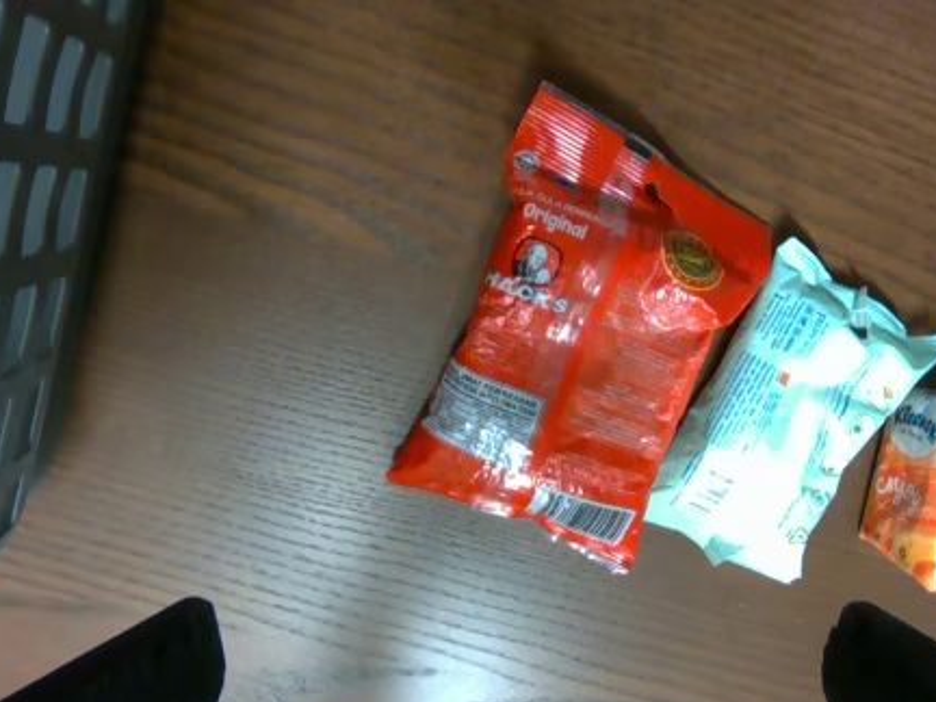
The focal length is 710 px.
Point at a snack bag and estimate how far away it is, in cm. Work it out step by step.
Pixel: (631, 258)
Endpoints: (521, 513), (658, 157)
Span in pixels = sqrt((658 - 521)**2 + (513 - 157)**2) = 381 px
Physical span ~ 14.8 cm
Depth = focal length * physical span / span in pixels = 710 * 14.8 / 381 = 27.6 cm
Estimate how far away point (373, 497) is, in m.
0.306
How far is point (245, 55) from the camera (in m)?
0.264
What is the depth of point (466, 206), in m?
0.282
